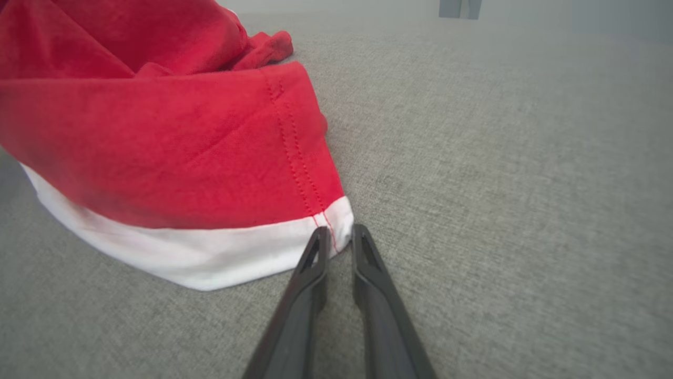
[request] What's the z-distance of the spot at pixel [412, 185] from the camera (millimetres)? Digits only.
[reply] 110
[request] What is the depth value of the spot at pixel [101, 210] (millimetres)? Digits only.
[reply] 113
[request] What depth would a depth sensor at the camera report for the spot at pixel [362, 298] (millimetres)? Digits only.
[reply] 72
[request] hey which is further back, the spot at pixel [384, 286] or the spot at pixel [73, 277]
[reply] spot at pixel [73, 277]
[request] Report the depth value at the spot at pixel [592, 223]. Give it in millimetres. Digits only.
[reply] 87
